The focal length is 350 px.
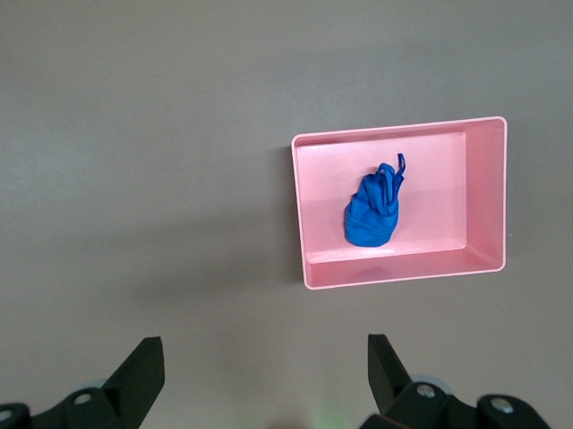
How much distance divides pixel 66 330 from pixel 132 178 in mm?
328

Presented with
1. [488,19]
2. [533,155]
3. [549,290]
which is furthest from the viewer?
[549,290]

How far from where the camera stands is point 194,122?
597 millimetres

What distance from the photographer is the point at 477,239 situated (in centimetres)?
60.9

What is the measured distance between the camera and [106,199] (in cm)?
61.8

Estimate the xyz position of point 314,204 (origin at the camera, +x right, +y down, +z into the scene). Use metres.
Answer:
(0.047, -0.021, 0.624)

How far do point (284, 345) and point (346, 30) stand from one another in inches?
22.84

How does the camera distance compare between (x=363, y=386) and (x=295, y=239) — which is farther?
(x=363, y=386)

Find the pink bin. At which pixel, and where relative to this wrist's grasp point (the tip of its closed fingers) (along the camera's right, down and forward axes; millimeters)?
(310, 214), offset (50, -63, 463)

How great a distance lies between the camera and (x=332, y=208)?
62.6 cm

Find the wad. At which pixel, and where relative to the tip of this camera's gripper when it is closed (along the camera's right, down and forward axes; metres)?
[373,214], offset (0.159, -0.063, 0.438)

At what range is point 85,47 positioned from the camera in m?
0.574

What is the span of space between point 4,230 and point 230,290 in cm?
42.6

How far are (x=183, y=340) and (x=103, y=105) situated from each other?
1.491 feet

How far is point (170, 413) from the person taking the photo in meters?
0.694

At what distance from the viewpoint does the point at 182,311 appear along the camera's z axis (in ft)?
2.154

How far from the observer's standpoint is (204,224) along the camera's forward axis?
24.73 inches

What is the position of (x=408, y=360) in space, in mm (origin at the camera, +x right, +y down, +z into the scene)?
(238, 287, 681)

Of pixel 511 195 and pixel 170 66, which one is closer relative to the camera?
pixel 170 66
